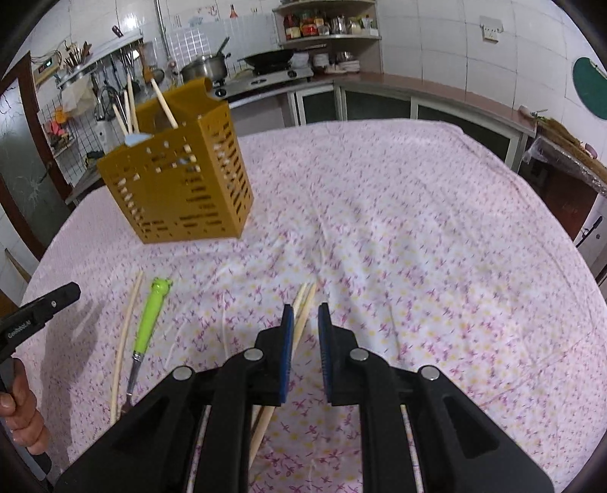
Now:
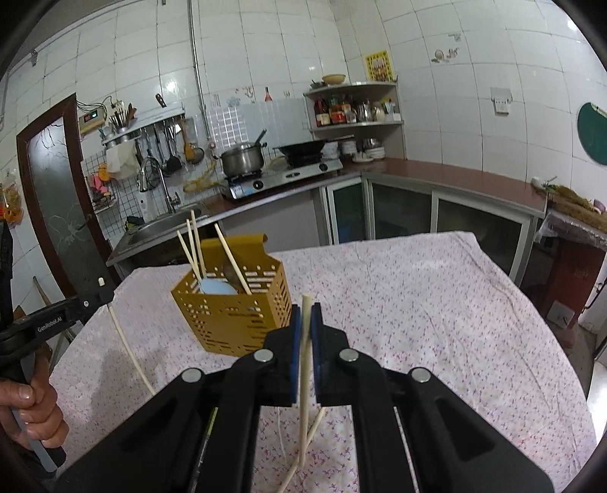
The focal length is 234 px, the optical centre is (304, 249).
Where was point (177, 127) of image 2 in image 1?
[135, 53]
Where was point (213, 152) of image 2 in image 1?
[173, 70]
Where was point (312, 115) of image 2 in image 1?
[282, 29]
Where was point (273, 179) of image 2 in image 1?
[237, 87]
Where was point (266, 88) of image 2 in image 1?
[232, 6]
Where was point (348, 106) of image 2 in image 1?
[321, 20]
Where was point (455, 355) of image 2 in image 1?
[464, 227]
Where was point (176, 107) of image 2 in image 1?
[133, 34]
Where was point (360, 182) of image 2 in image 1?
[332, 89]
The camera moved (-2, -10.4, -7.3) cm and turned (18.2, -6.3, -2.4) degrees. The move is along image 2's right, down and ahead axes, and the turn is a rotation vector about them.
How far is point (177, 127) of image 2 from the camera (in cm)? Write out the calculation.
Match in image 1: (135, 53)
Lens distortion: too large to triangulate
Estimated depth ≈ 120.0 cm
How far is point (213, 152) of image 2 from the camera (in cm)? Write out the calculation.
Match in image 1: (173, 70)
Lens distortion: too large to triangulate
Estimated depth ≈ 136.8 cm
